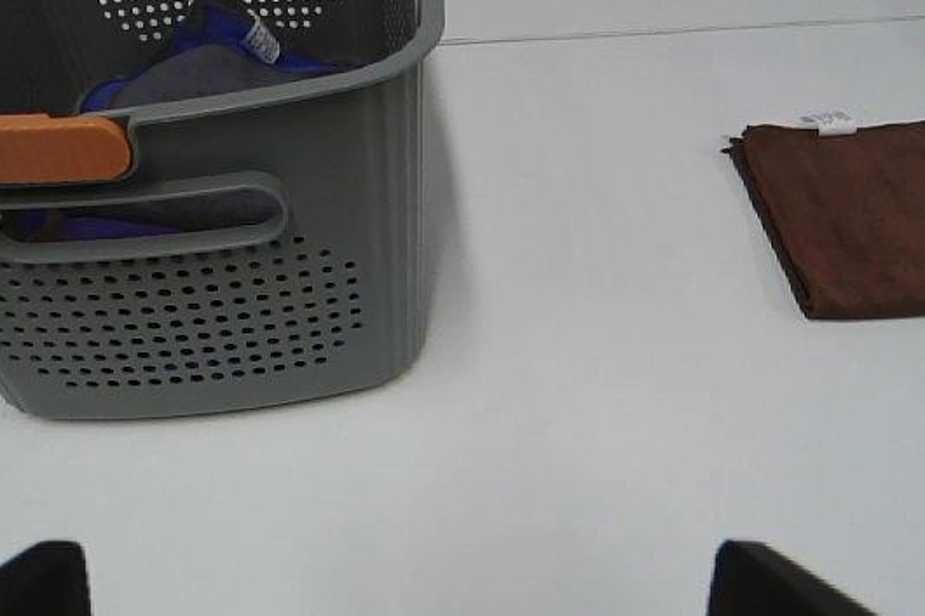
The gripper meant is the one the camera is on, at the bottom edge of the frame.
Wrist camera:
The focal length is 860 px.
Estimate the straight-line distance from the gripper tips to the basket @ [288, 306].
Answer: 27.7 cm.
